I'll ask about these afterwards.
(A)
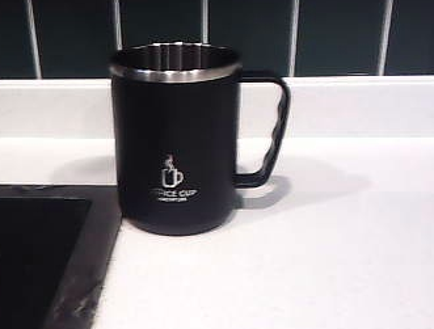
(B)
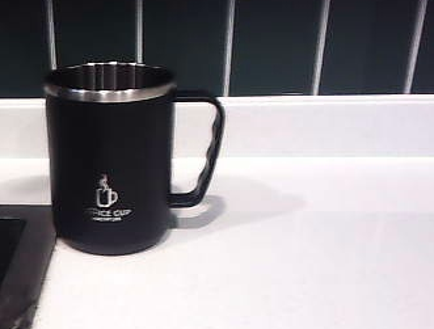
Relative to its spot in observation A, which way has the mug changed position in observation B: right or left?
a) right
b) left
b

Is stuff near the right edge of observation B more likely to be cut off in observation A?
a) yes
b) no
a

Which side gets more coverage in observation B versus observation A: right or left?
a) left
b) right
b

